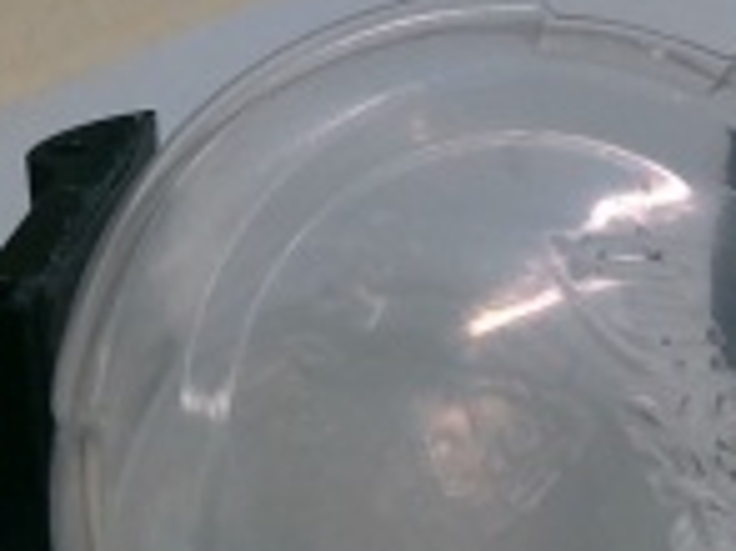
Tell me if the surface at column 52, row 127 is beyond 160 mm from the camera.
yes

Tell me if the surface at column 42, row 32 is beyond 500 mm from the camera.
no

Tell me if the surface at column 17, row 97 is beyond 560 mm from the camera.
no

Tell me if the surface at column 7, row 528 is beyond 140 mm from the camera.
no

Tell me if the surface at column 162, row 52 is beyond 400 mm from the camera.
no

